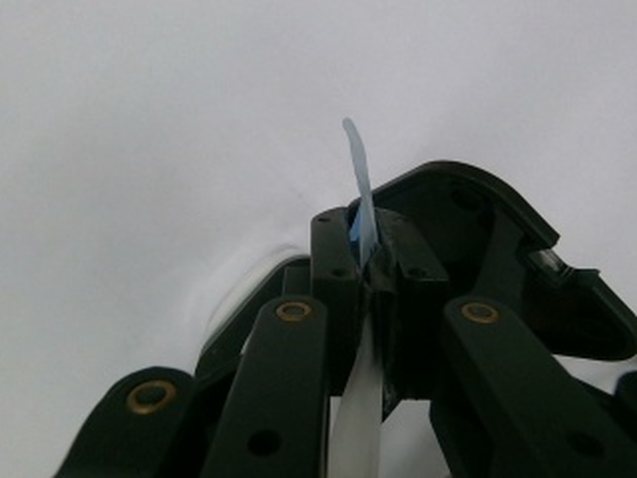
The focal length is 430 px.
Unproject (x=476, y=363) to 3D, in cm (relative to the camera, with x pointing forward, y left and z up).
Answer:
(6.2, -2.3, -1.8)

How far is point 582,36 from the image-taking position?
27.4 cm

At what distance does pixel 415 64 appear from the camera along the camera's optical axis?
0.26 metres

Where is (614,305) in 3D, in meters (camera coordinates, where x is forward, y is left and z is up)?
(0.099, -0.068, -0.015)

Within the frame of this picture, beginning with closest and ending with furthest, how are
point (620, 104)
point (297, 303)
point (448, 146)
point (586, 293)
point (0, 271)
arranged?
1. point (297, 303)
2. point (586, 293)
3. point (0, 271)
4. point (448, 146)
5. point (620, 104)

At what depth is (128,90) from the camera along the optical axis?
8.91 inches

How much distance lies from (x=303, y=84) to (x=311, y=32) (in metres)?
0.03

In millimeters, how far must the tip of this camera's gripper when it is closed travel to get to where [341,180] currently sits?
143

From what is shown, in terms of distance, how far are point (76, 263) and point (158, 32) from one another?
0.427ft

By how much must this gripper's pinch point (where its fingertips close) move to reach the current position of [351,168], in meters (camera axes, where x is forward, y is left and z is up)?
(0.138, -0.009, 0.047)

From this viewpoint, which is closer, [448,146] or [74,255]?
[74,255]

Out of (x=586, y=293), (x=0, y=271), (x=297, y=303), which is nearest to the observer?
(x=297, y=303)

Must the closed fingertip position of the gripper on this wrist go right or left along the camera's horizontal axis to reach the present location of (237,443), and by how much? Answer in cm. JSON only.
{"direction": "left", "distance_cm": 1.9}

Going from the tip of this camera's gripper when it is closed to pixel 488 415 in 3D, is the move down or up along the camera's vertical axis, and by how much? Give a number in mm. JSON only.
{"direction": "down", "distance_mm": 17}

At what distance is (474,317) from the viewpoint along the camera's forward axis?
2.89 inches

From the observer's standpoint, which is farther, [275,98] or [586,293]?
[275,98]

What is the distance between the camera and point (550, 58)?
271 mm

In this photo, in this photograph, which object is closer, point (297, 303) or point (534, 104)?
point (297, 303)

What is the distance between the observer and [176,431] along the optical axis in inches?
2.12

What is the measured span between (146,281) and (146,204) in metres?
0.04

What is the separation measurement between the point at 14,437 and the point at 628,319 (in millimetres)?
275

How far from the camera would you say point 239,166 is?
9.39 inches

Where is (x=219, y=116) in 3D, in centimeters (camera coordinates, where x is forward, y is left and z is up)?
(23.6, 5.4, 6.7)

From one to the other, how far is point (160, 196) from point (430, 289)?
0.19 m

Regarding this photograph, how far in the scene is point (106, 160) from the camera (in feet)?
0.74

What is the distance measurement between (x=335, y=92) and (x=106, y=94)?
0.12 m

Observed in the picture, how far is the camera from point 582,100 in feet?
0.91
